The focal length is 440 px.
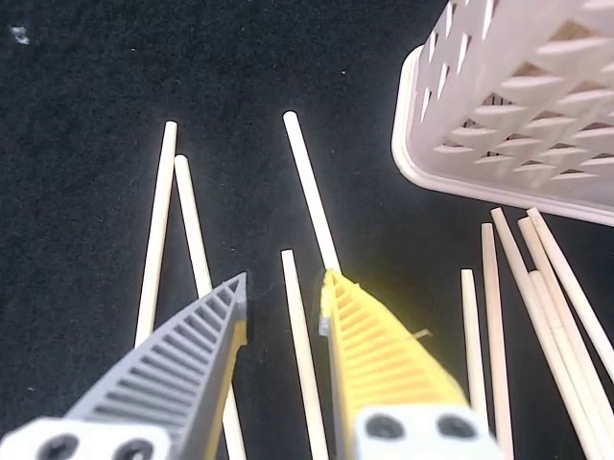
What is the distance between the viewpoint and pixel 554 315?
17.7cm

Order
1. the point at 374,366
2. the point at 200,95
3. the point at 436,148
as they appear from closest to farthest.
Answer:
the point at 374,366 < the point at 436,148 < the point at 200,95

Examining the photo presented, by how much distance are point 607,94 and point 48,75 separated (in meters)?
0.20

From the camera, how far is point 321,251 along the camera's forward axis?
177 millimetres

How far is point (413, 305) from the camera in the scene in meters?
0.18

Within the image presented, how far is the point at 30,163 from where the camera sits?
17.7cm

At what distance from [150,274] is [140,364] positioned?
82mm

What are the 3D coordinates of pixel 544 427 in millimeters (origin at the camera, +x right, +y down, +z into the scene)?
(96, 79, 169)

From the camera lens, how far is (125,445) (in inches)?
2.67

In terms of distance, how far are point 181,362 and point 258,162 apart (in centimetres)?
10.7

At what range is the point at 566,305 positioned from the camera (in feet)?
0.58

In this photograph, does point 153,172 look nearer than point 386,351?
No

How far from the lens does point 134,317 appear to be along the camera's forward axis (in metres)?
0.17

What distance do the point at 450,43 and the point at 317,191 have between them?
73mm

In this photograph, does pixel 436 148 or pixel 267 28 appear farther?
pixel 267 28

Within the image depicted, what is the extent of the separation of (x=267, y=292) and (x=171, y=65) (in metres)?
0.11

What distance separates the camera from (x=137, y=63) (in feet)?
0.63

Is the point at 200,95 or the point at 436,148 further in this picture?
the point at 200,95

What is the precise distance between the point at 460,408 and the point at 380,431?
0.01m

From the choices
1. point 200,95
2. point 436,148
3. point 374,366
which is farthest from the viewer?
point 200,95

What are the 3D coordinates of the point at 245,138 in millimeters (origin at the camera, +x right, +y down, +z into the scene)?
(-22, -37, 187)

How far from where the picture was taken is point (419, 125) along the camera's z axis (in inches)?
6.74

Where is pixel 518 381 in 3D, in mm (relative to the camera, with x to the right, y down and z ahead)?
(87, 62, 172)
